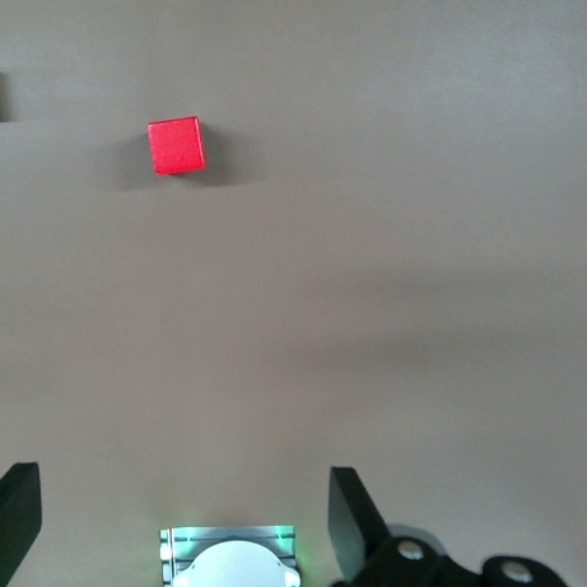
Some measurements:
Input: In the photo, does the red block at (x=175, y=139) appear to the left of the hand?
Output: Yes.
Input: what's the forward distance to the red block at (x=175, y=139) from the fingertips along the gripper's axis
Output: 335 millimeters.
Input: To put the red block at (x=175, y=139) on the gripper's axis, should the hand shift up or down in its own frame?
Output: Up.
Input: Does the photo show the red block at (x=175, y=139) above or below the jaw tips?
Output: Above.
